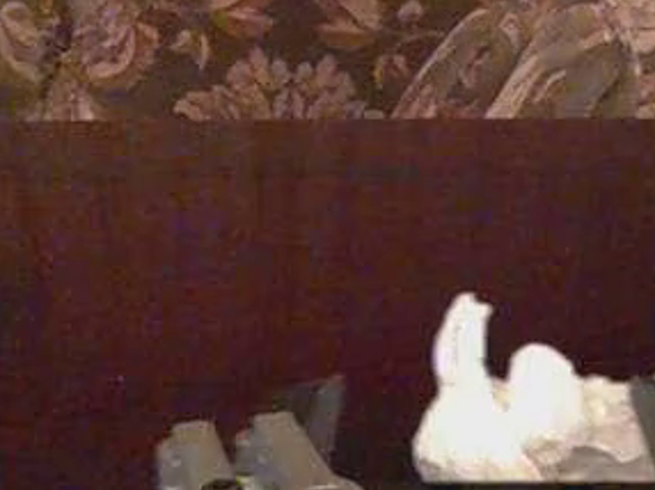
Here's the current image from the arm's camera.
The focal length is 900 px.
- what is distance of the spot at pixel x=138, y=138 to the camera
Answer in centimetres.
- 44.3 cm or so.
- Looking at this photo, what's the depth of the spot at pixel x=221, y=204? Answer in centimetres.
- It's 38.1 cm away.
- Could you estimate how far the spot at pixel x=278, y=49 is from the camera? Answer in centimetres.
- Approximately 132.5 cm.
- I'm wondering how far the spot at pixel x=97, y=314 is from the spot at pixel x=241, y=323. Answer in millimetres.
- 48 mm
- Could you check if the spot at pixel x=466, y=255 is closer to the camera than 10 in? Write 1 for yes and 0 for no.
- 0
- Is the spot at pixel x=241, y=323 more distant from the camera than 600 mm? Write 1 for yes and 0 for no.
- 0
